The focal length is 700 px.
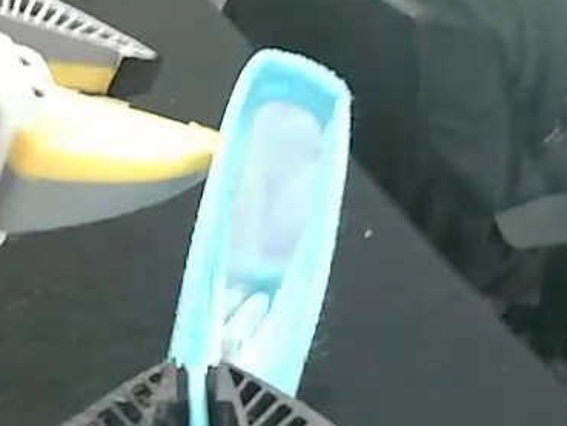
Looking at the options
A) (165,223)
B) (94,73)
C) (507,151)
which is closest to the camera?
(94,73)

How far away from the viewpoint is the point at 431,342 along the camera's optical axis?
0.461m

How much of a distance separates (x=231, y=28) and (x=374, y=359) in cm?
33.8

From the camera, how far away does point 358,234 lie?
50.6 centimetres

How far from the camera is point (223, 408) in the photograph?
0.120m

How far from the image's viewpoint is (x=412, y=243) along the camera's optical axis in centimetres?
52.7

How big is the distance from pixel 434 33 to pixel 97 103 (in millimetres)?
639

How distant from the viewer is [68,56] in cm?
19.9

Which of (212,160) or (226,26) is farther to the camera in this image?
(226,26)

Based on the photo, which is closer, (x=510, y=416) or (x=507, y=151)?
(x=510, y=416)

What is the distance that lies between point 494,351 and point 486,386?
0.117ft

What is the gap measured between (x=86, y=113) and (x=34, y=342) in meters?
0.224

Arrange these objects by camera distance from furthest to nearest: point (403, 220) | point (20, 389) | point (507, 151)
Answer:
point (507, 151) → point (403, 220) → point (20, 389)

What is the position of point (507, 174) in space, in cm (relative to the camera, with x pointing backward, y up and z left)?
(-90.5, 4.8, -28.4)

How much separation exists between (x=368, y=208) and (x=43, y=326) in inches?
10.64

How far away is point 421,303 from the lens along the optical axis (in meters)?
0.484

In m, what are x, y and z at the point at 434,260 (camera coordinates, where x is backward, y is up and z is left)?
(-0.523, -0.036, -0.112)

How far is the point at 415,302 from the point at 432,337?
1.14 inches

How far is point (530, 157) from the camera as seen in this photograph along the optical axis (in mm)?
1095

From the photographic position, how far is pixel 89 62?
0.668 feet

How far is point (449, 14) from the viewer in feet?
2.455

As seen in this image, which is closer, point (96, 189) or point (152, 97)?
point (96, 189)

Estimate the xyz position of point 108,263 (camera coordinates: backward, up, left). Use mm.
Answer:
(-388, -29, 99)
